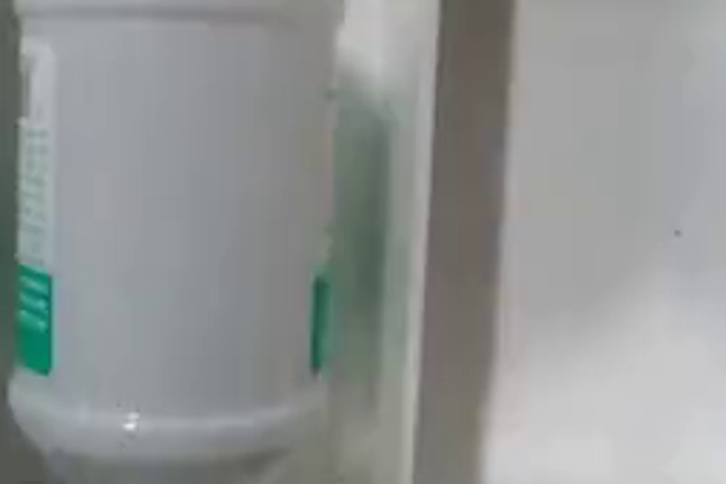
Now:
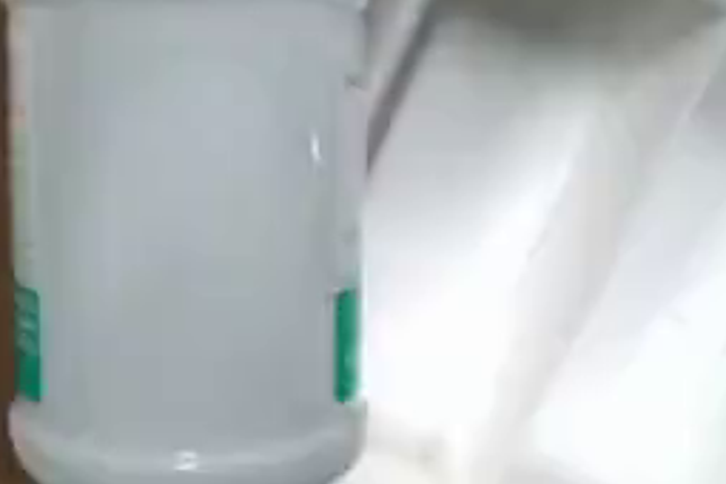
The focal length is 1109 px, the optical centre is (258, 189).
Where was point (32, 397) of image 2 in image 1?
moved
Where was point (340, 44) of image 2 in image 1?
moved
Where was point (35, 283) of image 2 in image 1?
moved
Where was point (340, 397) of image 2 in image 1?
moved
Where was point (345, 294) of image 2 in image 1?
moved
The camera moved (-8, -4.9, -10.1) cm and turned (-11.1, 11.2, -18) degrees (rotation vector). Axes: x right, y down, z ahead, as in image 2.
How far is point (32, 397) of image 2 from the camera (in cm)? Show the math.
Same point in image 1: it moved, so can't triangulate
Depth by eye ≈ 13.1 cm
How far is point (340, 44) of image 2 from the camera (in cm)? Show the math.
Same point in image 1: it moved, so can't triangulate
Depth by eye ≈ 12.9 cm
